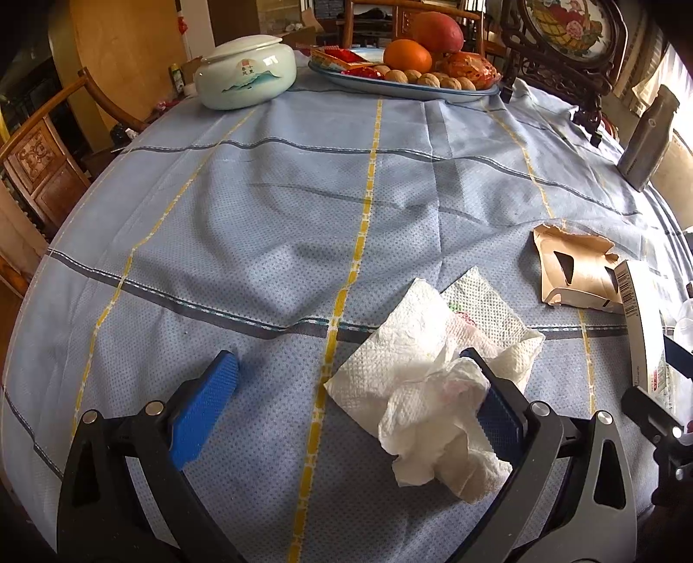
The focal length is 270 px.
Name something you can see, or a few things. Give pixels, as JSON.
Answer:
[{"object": "crumpled napkin", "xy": [433, 373]}]

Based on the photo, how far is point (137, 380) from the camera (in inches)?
4.03

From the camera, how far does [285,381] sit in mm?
108

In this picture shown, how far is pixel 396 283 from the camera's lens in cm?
13.4

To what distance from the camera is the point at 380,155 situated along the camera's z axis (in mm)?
199

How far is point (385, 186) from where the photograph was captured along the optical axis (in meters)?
0.177

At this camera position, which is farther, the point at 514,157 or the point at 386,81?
the point at 386,81

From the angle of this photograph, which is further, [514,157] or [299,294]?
[514,157]

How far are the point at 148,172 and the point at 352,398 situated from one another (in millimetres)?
278

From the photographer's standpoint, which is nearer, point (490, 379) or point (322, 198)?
point (490, 379)

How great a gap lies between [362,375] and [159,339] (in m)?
0.108

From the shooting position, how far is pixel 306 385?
4.21 inches

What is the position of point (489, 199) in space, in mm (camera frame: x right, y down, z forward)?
(105, -58, 173)

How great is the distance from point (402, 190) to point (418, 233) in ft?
0.132

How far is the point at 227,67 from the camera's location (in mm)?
211

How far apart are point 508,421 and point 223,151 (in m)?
0.271

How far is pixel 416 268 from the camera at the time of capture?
0.455 feet

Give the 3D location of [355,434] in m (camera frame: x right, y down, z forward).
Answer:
(0.003, 0.064, 0.096)
